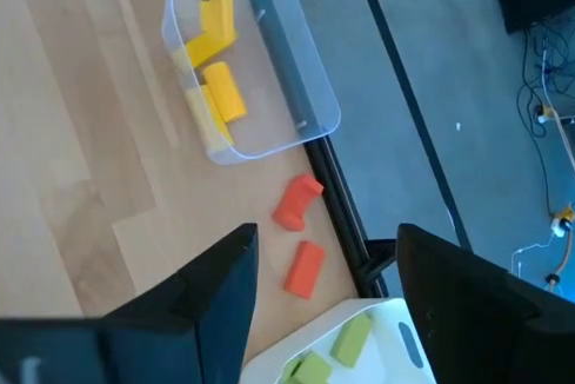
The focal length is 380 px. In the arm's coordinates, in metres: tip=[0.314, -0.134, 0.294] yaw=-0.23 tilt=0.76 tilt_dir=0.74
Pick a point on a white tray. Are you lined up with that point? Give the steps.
White tray: at (381, 324)
Where the gripper would land if it went straight down: (148, 267)
Offset right in the picture ~ 0.269 m
Offset up in the picture ~ -0.063 m
Picture right, in the arm's axes = (cos(yaw), sin(yaw)) = (cos(-0.23), sin(-0.23)) = (0.974, -0.228)
Picture up, in the arm's axes = (-sin(yaw), cos(yaw)) = (0.228, 0.974)
Move = offset right * picture right + offset up * picture up = 0.269 * (0.974, -0.228) + (-0.063) * (0.228, 0.974) = (0.248, -0.123) m
New position = tip + move = (0.314, -0.134) + (0.248, -0.123) = (0.562, -0.257) m
Length of the move = sqrt(0.248**2 + (-0.123)**2) = 0.277 m
Lined up (within 0.02 m)? 0.277 >= 0.02, so no
